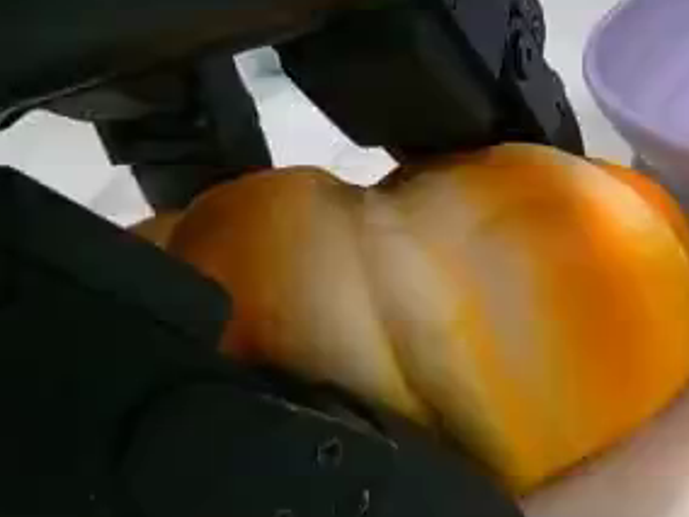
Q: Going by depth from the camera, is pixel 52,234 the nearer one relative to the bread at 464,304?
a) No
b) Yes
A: b
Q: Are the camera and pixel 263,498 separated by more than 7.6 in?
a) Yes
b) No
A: b
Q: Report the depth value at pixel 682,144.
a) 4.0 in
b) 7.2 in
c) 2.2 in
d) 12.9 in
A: b
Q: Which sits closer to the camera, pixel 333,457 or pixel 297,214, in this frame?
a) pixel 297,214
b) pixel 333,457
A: b
